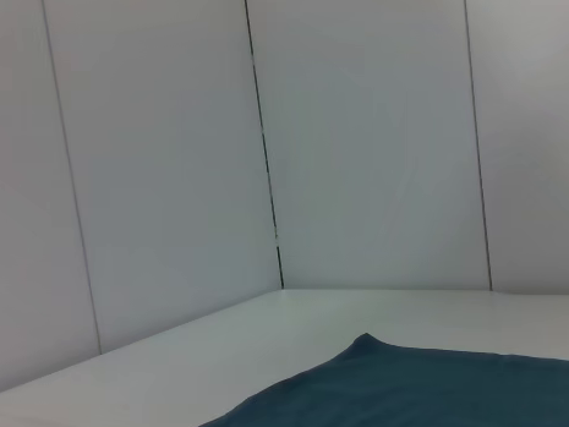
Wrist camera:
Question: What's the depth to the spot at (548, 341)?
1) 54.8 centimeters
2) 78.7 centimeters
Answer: 2)

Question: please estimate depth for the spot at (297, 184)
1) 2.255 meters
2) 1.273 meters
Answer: 2)

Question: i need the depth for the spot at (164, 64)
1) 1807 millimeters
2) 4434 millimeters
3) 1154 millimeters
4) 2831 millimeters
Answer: 3)

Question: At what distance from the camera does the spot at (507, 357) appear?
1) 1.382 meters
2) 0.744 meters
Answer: 2)

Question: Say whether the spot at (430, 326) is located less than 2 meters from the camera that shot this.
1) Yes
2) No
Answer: 1)

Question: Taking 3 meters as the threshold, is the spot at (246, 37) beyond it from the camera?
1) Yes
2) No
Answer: 2)

